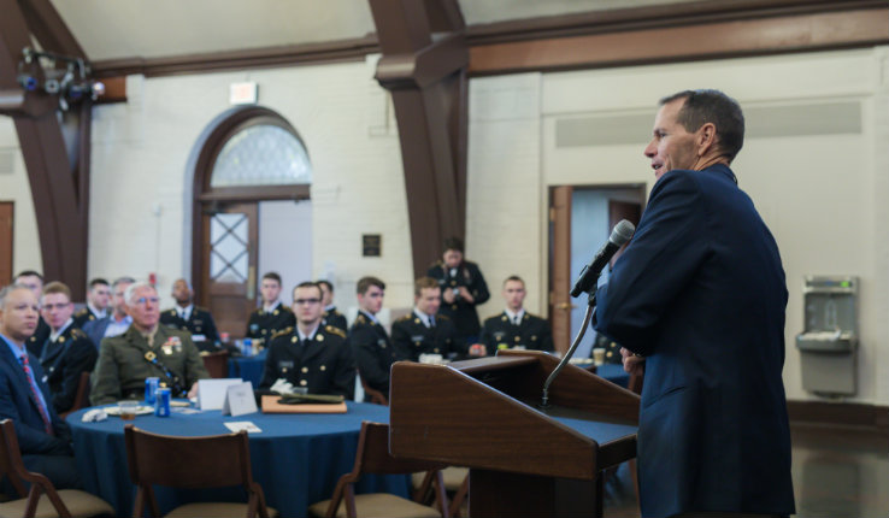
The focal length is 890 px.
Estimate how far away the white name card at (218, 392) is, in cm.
441.4
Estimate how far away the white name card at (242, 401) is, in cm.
421.5
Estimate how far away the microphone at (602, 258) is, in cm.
180.0
